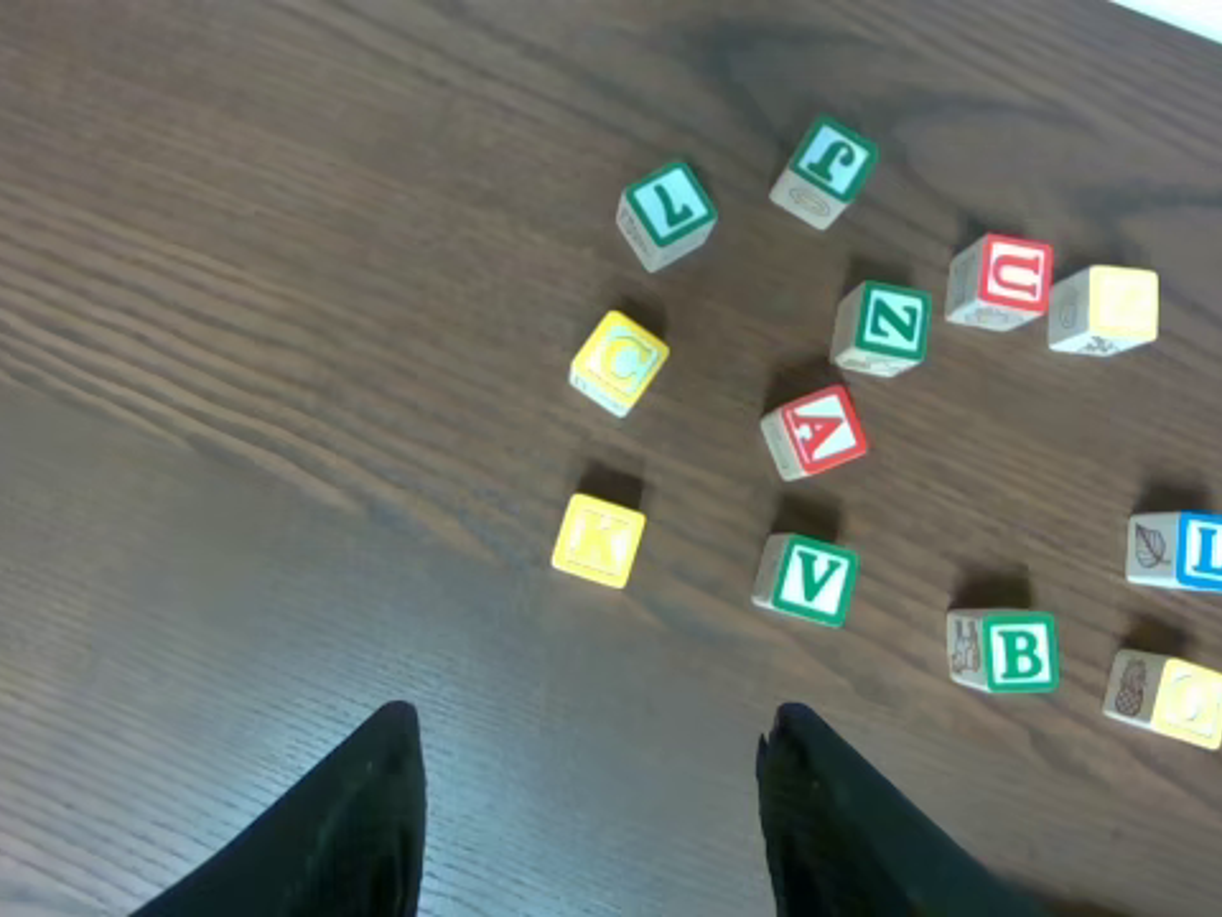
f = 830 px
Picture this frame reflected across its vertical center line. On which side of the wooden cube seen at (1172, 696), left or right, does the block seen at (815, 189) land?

right

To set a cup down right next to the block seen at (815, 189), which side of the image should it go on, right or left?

right

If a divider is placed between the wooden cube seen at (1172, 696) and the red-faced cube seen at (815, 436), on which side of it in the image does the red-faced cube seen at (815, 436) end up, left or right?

left

